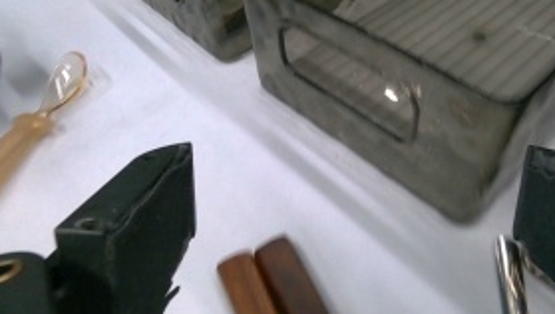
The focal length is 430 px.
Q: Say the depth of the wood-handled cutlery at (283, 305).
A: ~168 mm.
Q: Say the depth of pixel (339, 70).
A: ~196 mm.
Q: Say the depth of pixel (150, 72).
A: ~292 mm.
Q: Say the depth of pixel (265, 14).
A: ~211 mm.
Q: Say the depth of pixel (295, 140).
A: ~234 mm.
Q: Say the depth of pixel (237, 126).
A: ~247 mm.
